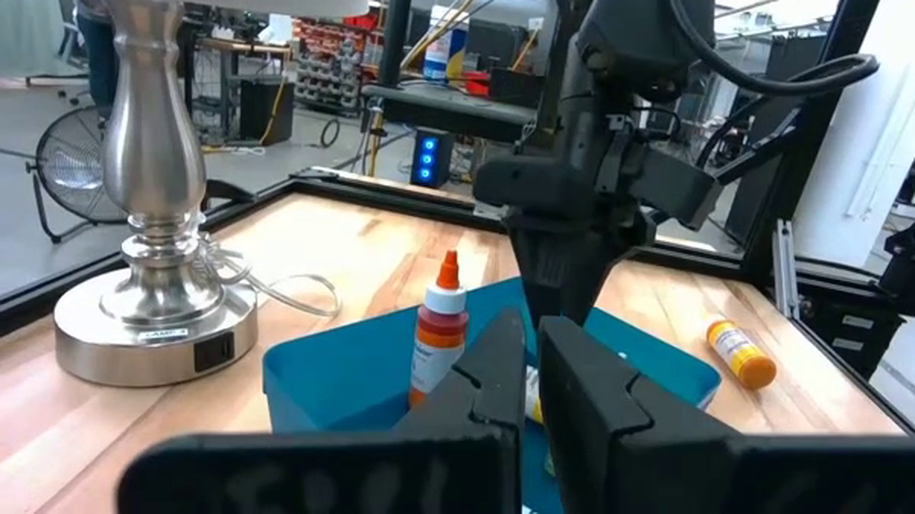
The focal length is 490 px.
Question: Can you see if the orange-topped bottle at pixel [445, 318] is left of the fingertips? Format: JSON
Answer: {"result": true}

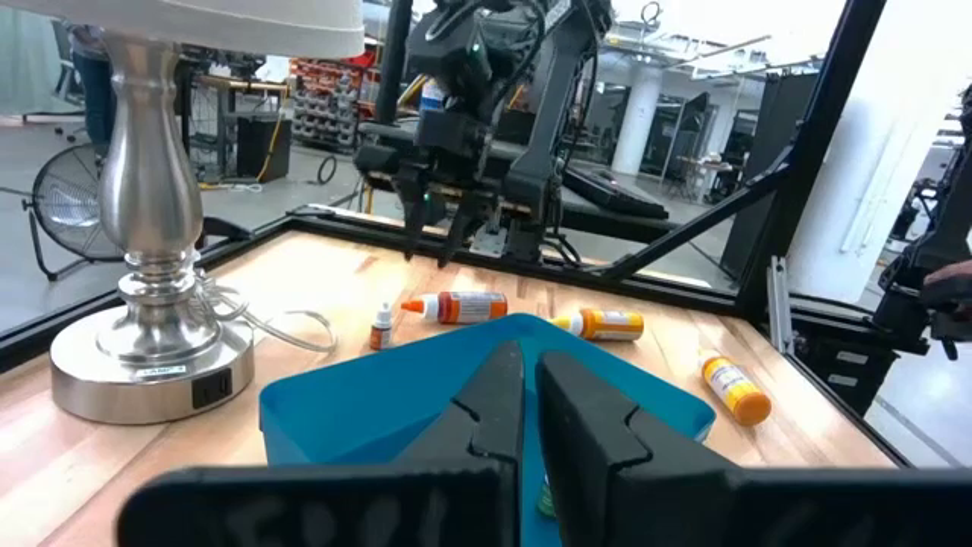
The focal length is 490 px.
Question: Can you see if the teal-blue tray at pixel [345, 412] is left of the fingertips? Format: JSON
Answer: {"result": true}

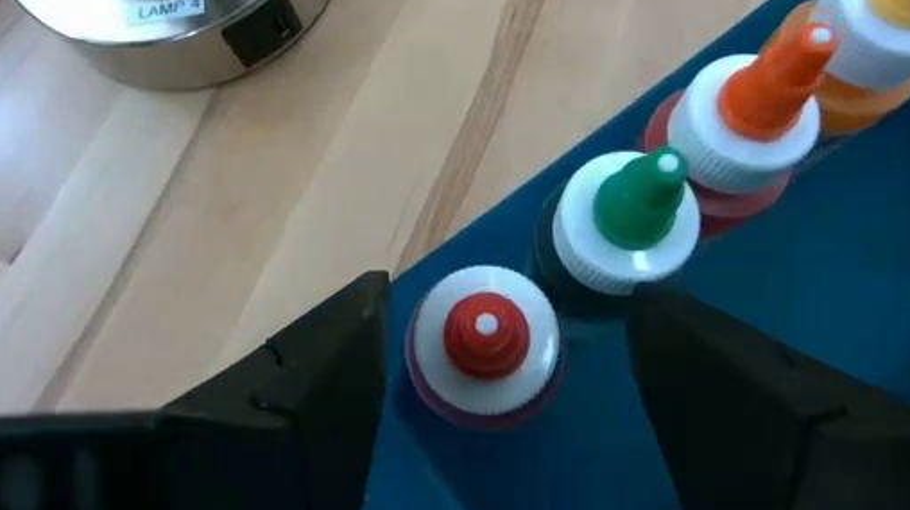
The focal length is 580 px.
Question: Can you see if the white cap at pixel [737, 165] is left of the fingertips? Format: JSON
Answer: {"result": false}

